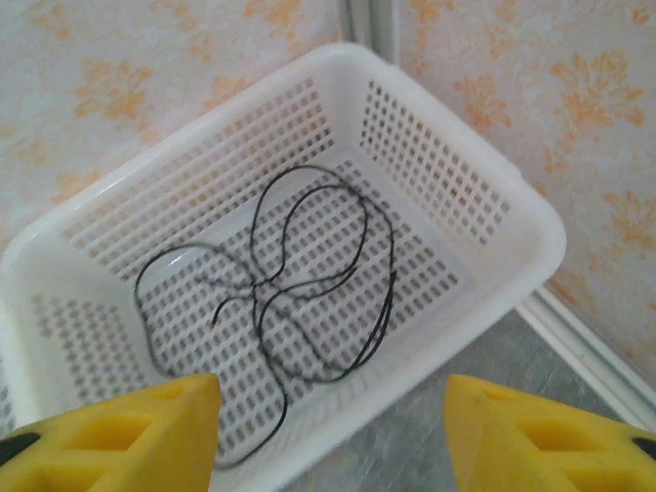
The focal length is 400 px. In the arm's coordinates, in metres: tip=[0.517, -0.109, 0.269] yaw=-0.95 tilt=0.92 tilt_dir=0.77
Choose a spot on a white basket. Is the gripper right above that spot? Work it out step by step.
White basket: pixel (479, 238)
Spot straight below the gripper: (392, 424)
Gap right in the picture ~ 0.078 m
Gap up in the picture ~ 0.132 m
Picture right, in the arm's axes = (cos(yaw), sin(yaw)) = (cos(-0.95), sin(-0.95)) = (0.582, -0.813)
Picture up, in the arm's axes = (-sin(yaw), cos(yaw)) = (0.813, 0.582)
Move = gap right * picture right + gap up * picture up = 0.078 * (0.582, -0.813) + 0.132 * (0.813, 0.582) = (0.153, 0.013) m
New position = tip + move = (0.517, -0.109) + (0.153, 0.013) = (0.670, -0.096) m
Distance to move = sqrt(0.153**2 + 0.013**2) = 0.154 m
Lined up (within 0.02 m)? 0.154 >= 0.02, so no
